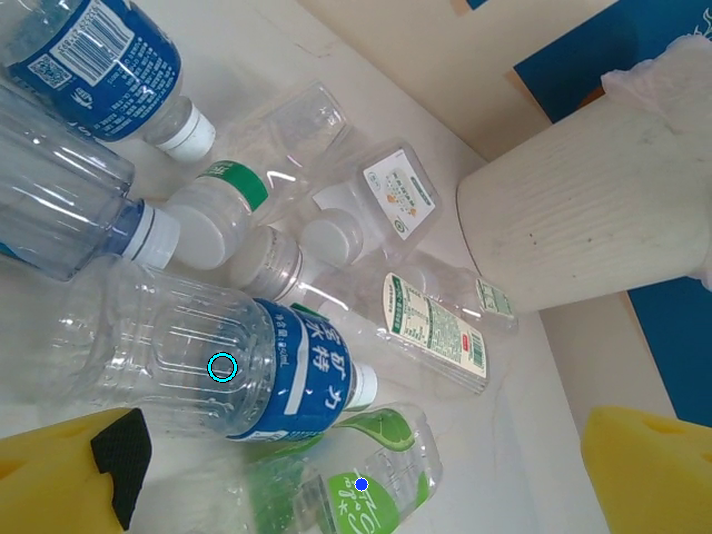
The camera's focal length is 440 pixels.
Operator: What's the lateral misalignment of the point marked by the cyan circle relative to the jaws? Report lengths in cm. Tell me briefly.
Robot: Should be 5.3 centimeters to the left.
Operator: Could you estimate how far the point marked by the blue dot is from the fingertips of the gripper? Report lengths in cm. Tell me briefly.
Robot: The gap is 12.3 centimeters.
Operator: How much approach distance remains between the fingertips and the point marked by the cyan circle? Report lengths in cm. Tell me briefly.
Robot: The point marked by the cyan circle: 6.3 centimeters.
